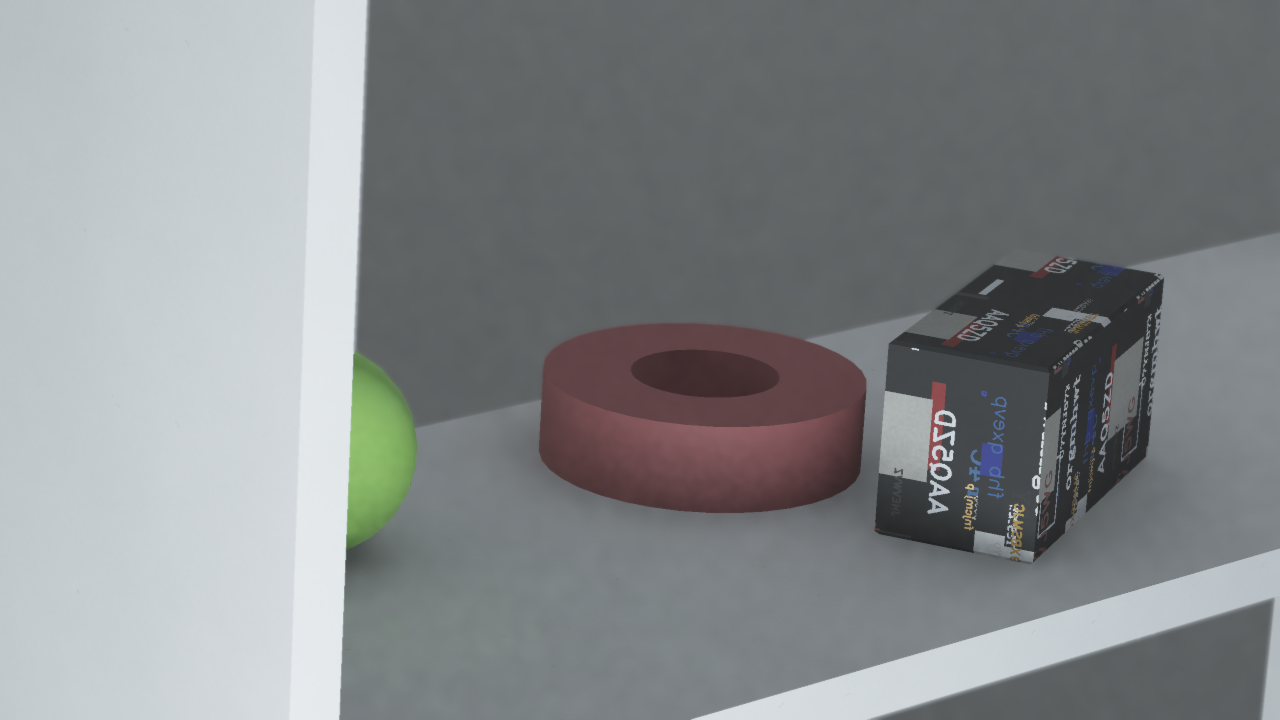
Looking at the surface at [331, 446] and the box at [1018, 404], the camera sits closer to the surface at [331, 446].
The distance between the camera and the surface at [1051, 454] comes out to 969 millimeters.
Comparing the surface at [686, 134] and the surface at [572, 653], the smaller distance from the camera belongs to the surface at [572, 653].
